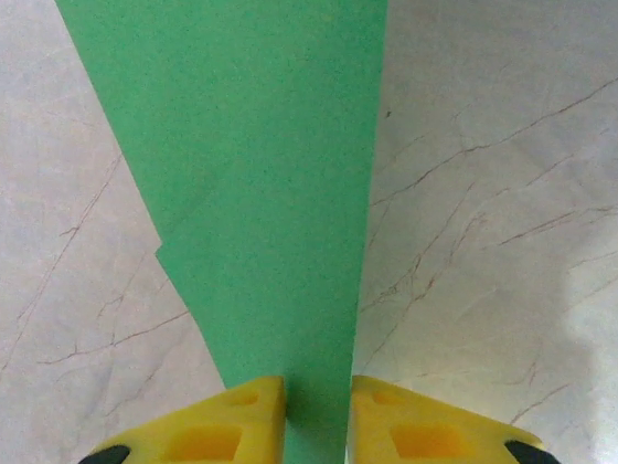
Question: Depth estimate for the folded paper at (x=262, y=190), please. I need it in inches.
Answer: around 4.4 in

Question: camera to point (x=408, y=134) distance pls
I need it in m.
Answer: around 0.112 m

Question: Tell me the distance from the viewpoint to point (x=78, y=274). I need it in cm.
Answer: around 14.0 cm

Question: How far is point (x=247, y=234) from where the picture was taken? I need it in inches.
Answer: around 4.4 in

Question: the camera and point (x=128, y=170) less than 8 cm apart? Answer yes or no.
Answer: no

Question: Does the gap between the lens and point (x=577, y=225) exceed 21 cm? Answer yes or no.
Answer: no

